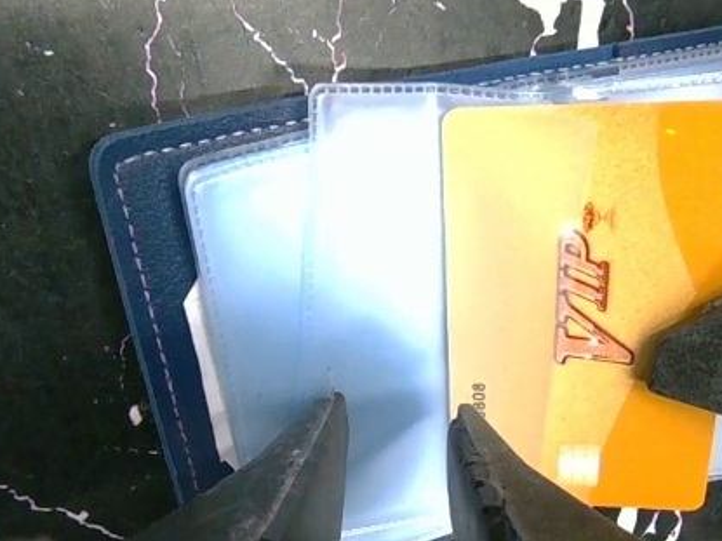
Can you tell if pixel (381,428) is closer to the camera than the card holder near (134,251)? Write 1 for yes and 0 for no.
0
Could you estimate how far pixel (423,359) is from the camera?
15.1 cm
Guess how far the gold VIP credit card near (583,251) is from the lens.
14.1 cm
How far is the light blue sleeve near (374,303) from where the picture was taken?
14.4 cm
